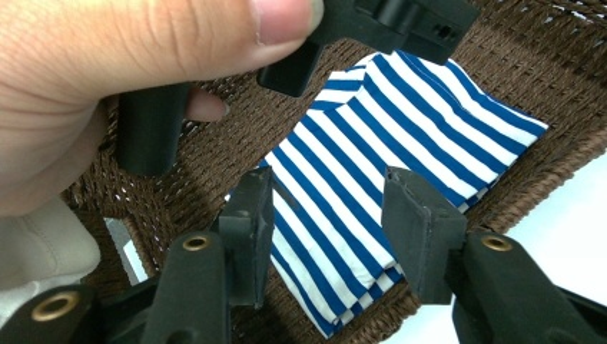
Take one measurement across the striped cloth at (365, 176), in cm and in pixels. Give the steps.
Actual size ≈ 20.6 cm
Opposite edges: (276, 267), (466, 74)
Apparent size = √((466 - 276)² + (267 - 74)²) = 271 px
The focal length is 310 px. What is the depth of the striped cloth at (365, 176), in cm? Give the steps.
Distance from the camera = focal length · actual size / apparent size = 310 · 20.6 / 271 = 23.6 cm
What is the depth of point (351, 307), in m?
0.212
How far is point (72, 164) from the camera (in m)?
0.087
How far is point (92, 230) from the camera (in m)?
0.200
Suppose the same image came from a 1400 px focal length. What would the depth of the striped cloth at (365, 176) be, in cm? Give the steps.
Distance from the camera = focal length · actual size / apparent size = 1400 · 20.6 / 271 = 106.4 cm
